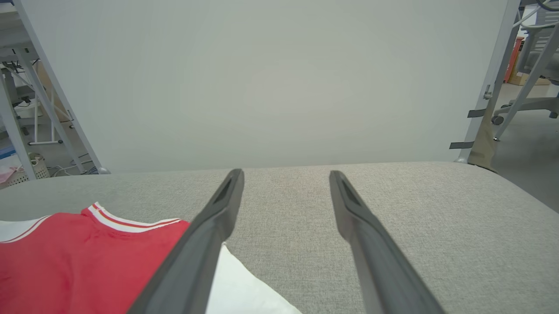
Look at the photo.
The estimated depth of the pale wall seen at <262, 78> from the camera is 56 cm.
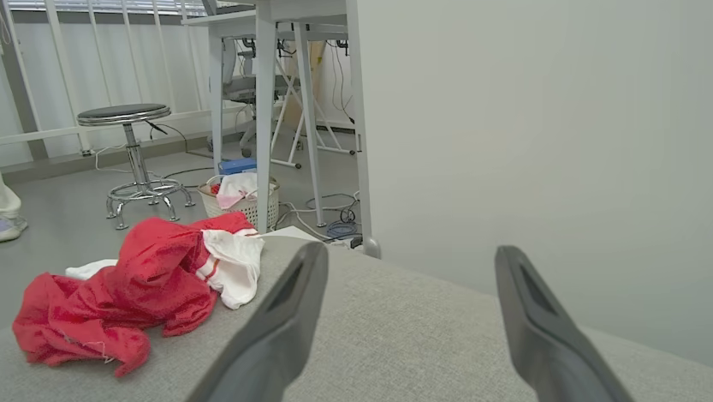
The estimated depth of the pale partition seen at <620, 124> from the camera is 48 cm.
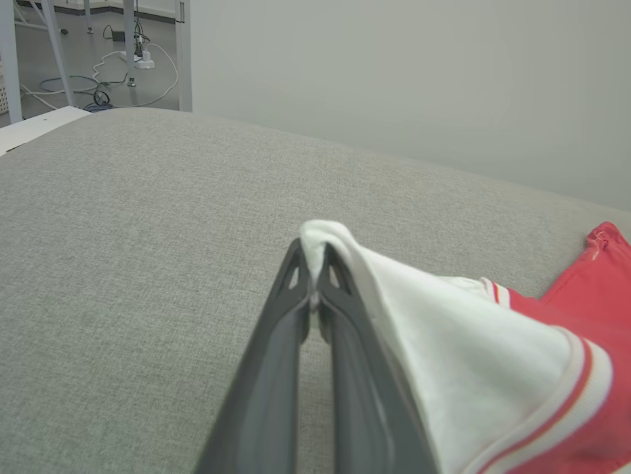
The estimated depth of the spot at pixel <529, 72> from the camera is 57 cm.
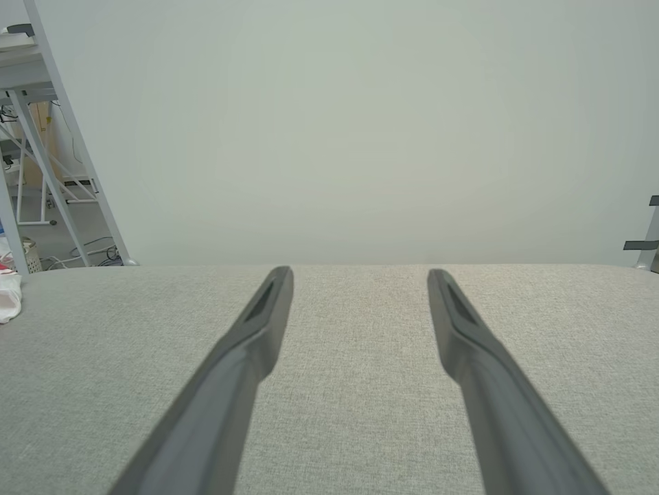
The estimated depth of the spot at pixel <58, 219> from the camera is 219 cm.
